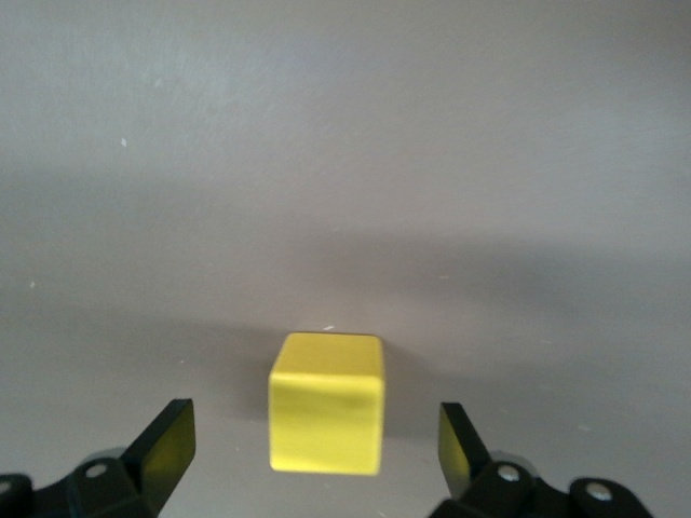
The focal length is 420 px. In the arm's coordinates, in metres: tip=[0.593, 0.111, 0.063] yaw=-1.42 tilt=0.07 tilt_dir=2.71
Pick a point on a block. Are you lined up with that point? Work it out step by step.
Block: pixel (328, 401)
Spot straight below the gripper: (324, 393)
Offset right in the picture ≈ 0.002 m
Offset up in the picture ≈ -0.004 m
Picture right, in the arm's axes = (cos(yaw), sin(yaw)) = (cos(-1.42), sin(-1.42)) = (0.150, -0.989)
Picture up, in the arm's axes = (-sin(yaw), cos(yaw)) = (0.989, 0.150)
Move = offset right × picture right + offset up × picture up = 0.002 × (0.150, -0.989) + (-0.004) × (0.989, 0.150) = (-0.004, -0.003) m
Goal = tip + move = (0.593, 0.111) + (-0.004, -0.003) = (0.589, 0.108) m
Distance to move = √((-0.004)² + (-0.003)²) = 0.005 m
Lined up (within 0.02 m)? 0.005 < 0.02, so yes
